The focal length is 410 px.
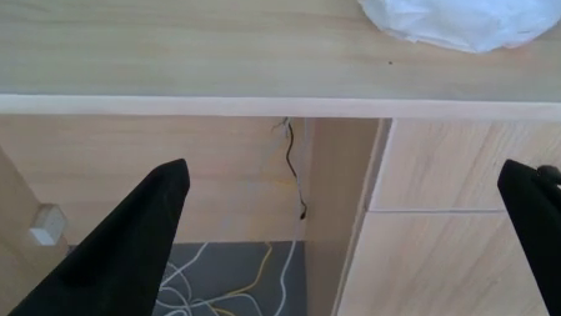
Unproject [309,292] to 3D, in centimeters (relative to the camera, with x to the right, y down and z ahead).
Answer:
(7.8, 36.3, 107.9)

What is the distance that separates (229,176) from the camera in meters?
1.076

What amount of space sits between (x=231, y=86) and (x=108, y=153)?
2.592 ft

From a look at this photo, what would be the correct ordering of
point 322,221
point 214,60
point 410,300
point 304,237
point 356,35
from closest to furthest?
1. point 214,60
2. point 356,35
3. point 410,300
4. point 322,221
5. point 304,237

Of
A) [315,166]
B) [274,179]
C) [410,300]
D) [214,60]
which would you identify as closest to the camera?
[214,60]

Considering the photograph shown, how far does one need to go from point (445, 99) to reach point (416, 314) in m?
0.420

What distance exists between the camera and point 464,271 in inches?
20.26

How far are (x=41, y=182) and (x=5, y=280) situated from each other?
0.246 metres

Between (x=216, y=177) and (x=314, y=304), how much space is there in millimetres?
404

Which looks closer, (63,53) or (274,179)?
(63,53)

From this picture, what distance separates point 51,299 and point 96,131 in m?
0.973

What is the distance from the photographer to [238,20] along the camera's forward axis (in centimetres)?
40.5

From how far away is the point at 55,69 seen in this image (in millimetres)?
342

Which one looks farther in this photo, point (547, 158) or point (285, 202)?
point (285, 202)

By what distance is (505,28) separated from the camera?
0.303 m

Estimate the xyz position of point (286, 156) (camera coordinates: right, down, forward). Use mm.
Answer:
(17, -2, 1016)

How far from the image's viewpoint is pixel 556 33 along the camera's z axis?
0.407 metres

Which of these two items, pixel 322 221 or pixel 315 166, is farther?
pixel 315 166

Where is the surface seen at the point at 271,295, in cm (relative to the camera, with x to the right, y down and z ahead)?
(-2.5, 40.1, 117.7)

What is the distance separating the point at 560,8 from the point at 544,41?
7.0 cm

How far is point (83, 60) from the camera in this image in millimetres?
351

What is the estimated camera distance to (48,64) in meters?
0.347

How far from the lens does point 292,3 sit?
1.423 feet
